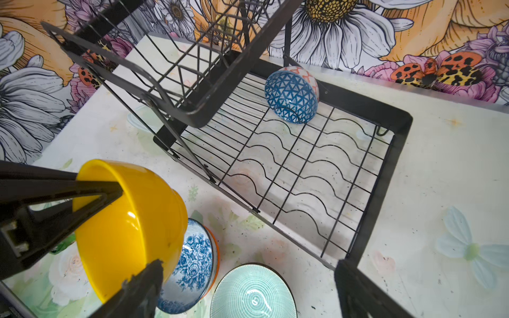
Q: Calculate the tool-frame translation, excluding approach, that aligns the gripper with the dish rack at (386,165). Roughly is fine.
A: 25 cm right, 5 cm down
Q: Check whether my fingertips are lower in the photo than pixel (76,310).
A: No
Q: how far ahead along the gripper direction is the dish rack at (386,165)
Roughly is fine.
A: 22 cm
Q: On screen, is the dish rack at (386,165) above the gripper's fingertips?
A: Yes
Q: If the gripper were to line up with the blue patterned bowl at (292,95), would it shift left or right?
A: Right
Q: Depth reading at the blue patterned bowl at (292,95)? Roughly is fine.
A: 34 cm
